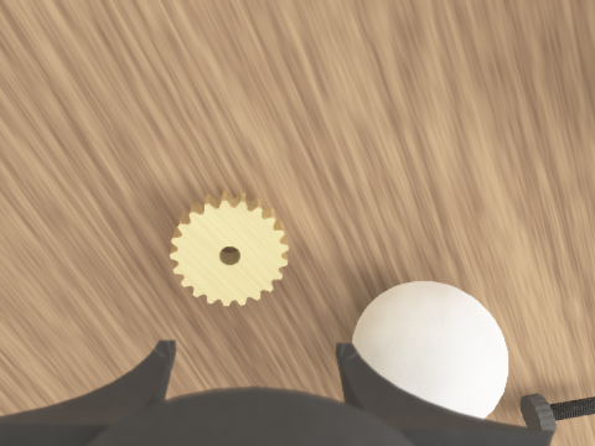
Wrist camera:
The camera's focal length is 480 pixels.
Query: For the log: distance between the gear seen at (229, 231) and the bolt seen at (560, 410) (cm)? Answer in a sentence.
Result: The bolt seen at (560, 410) lies at a distance from the gear seen at (229, 231) of about 18.5 cm.
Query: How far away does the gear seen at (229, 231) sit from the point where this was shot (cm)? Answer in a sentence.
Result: The gear seen at (229, 231) is at a depth of 18.5 cm.
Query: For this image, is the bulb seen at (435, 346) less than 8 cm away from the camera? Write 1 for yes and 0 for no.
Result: 0
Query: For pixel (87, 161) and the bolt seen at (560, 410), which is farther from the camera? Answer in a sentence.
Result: Comparing pixel (87, 161) with the bolt seen at (560, 410), the object at greater depth is the bolt seen at (560, 410).
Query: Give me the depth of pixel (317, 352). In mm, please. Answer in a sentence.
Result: From the viewpoint of this photo, pixel (317, 352) is 226 mm away.
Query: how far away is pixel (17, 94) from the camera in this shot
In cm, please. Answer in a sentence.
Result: Seen from the camera, pixel (17, 94) lies at a depth of 16.7 cm.
